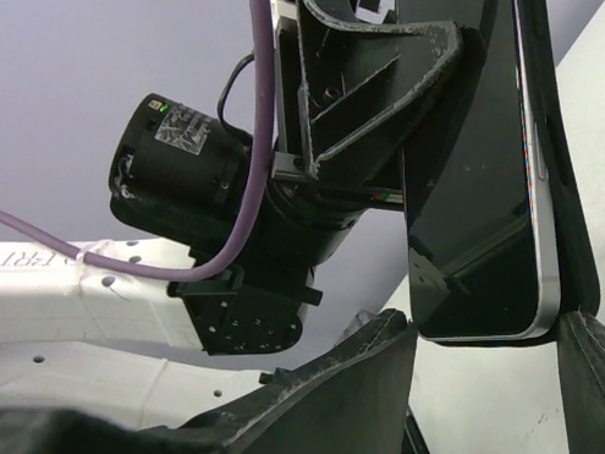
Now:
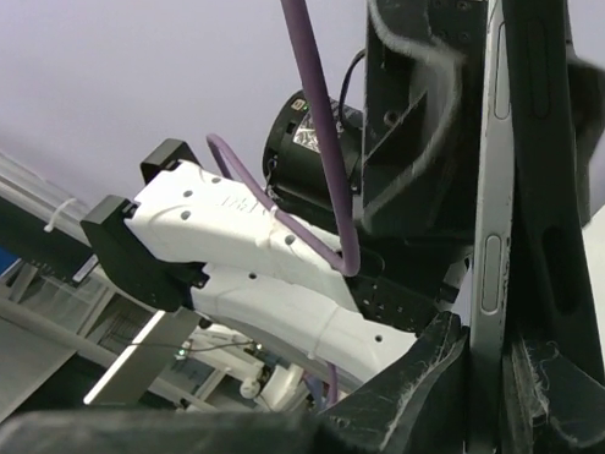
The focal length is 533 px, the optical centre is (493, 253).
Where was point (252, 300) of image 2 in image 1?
[43, 386]
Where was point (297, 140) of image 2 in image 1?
moved
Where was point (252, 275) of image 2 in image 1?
[38, 359]
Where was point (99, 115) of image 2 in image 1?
out of view
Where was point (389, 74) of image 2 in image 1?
moved
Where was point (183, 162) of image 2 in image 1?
out of view
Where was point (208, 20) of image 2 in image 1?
out of view
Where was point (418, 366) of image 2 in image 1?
on the gripper
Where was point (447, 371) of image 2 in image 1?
on the gripper
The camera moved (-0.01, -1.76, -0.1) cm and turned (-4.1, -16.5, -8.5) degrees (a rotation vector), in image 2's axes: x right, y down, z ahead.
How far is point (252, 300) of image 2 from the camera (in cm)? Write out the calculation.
Match in image 1: (43, 386)
Lens distortion: too large to triangulate
Depth by eye ~ 44.8 cm
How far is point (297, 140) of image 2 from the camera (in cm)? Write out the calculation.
Match in image 1: it moved, so can't triangulate
Depth by eye ~ 26.2 cm
